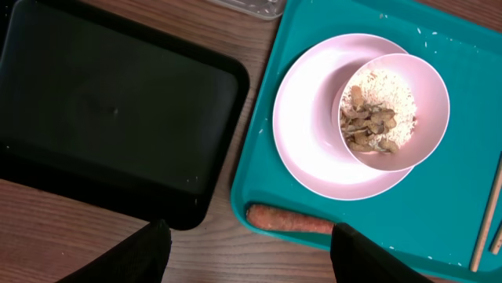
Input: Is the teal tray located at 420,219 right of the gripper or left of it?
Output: Right.
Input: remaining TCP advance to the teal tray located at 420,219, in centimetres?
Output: 18.3 centimetres.
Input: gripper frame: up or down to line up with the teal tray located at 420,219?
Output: Down.
